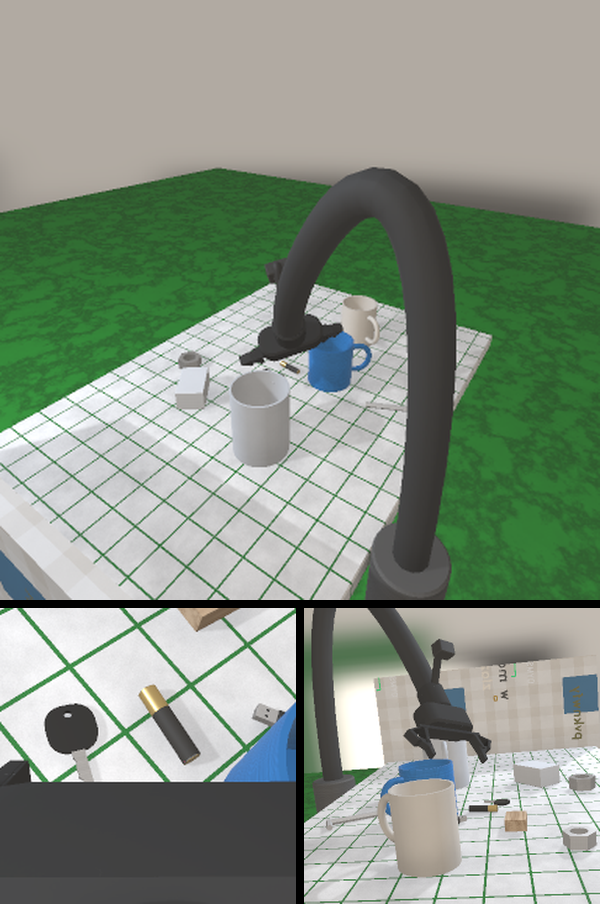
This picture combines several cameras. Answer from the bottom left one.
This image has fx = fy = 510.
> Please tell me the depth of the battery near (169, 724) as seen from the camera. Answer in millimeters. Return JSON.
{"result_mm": 255}
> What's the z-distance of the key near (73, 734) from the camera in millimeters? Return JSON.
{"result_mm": 253}
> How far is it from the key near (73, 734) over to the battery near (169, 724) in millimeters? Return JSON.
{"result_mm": 47}
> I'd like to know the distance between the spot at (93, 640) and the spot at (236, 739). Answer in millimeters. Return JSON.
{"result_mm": 94}
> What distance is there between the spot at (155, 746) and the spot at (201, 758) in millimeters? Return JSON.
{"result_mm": 25}
